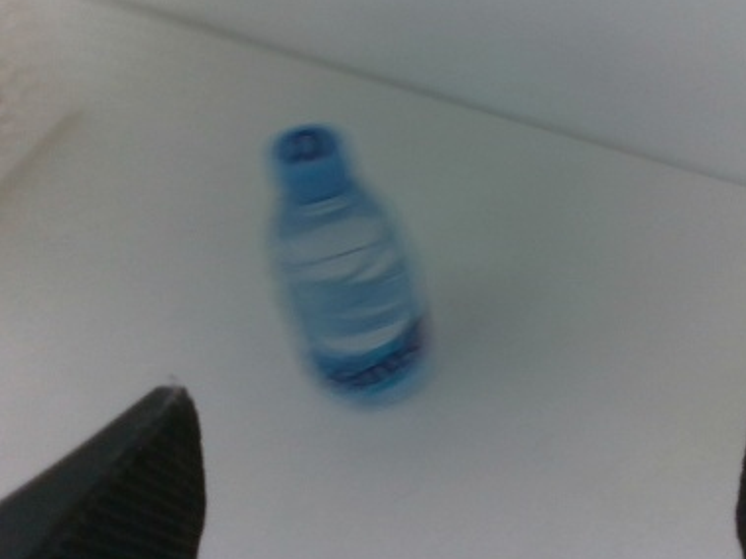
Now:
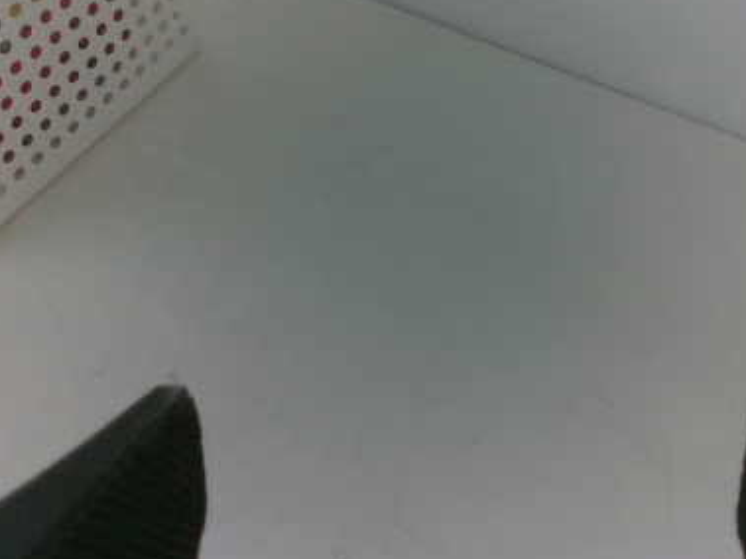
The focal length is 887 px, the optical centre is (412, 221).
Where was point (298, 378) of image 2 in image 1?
hidden
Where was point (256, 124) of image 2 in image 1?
[141, 180]
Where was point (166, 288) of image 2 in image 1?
[51, 364]
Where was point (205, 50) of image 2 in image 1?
[82, 108]
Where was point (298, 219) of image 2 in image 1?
[190, 274]
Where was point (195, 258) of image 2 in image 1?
[82, 328]
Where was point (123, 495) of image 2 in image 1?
on the gripper
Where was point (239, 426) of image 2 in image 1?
hidden
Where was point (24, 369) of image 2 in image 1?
out of view
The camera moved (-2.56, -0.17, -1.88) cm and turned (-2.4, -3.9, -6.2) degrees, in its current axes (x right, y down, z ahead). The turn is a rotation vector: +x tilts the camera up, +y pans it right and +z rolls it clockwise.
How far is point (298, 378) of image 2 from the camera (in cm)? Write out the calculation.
In image 1: hidden, so can't triangulate
Estimated depth ≈ 47.8 cm
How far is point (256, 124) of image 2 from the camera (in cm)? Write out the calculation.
In image 1: (141, 180)
Lens distortion: small
Corrected for the turn = (141, 180) rotated by (2.4, 3.9, 6.2) degrees = (213, 118)
Parallax in x = 213 - 256 = -43 px
Pixels from centre = 213 - 412 = -199 px
Depth = (focal length * move right - pixels from centre * move ahead) / parallax = (887 * (-2.56) - (-199) * (-1.88)) / (-43) = (-2270.72 - 374.12) / (-43) = -2644.84 / (-43) = 61.5 cm
